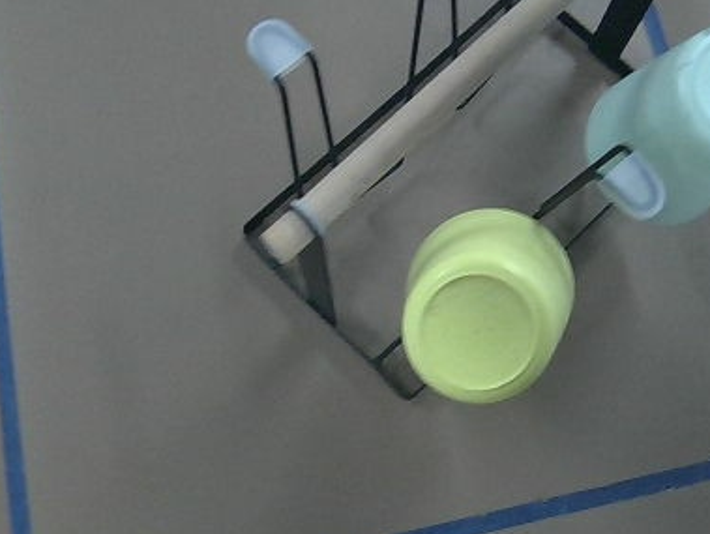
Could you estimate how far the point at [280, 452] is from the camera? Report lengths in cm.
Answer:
46.8 cm
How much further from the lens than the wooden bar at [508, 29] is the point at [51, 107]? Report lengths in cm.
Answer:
18.5 cm
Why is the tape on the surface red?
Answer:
It isn't red; the tape is blue.
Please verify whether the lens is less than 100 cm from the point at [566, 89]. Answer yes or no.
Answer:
yes
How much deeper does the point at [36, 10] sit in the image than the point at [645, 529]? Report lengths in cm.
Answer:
7.4 cm
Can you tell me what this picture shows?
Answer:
A black wire rack with a wooden bar holds a yellow-green cup and a pale turquoise cup on a grey surface marked with blue tape.
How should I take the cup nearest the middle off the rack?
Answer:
Grip its sides and slide it off the prong.
